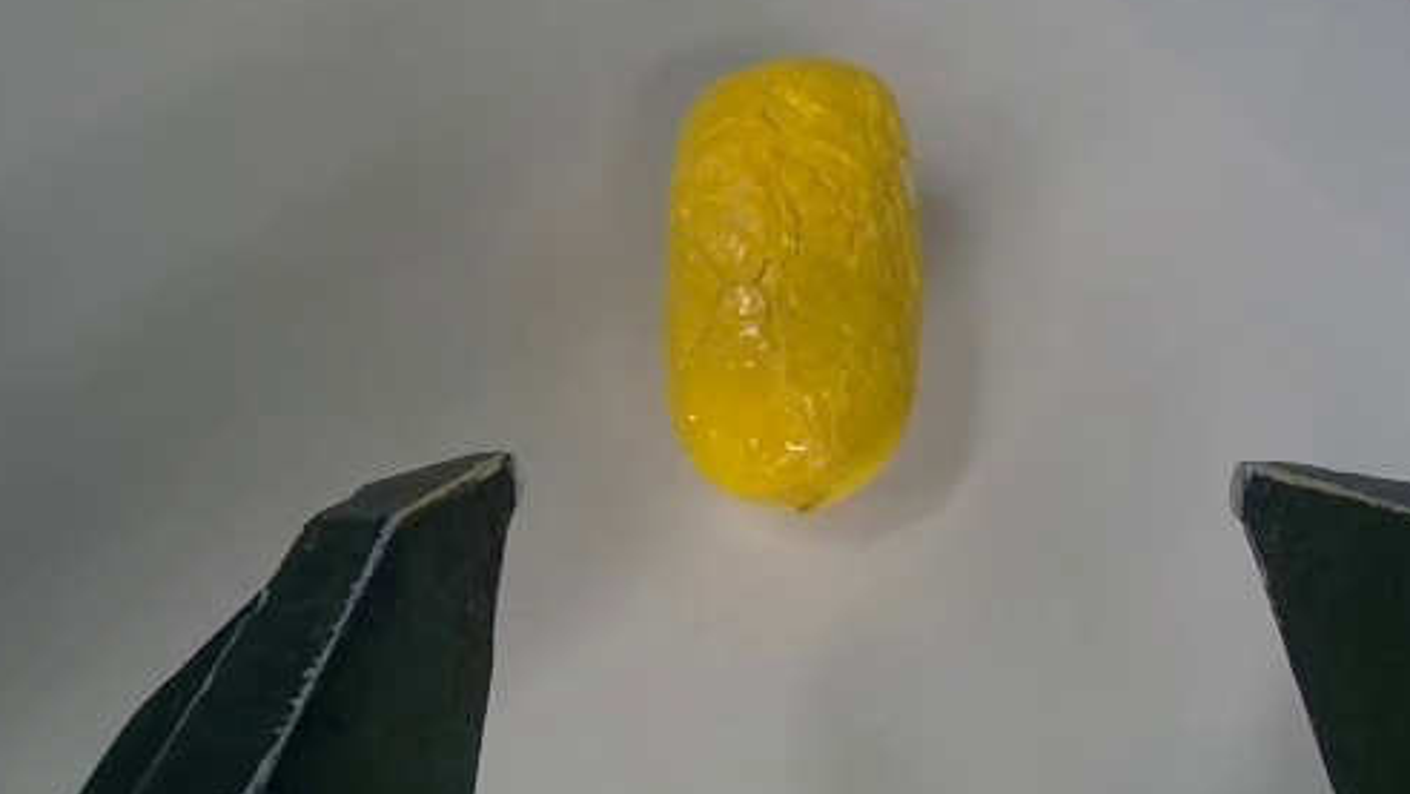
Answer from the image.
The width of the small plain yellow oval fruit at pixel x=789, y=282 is 4 cm.
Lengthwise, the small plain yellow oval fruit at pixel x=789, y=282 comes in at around 8 cm.
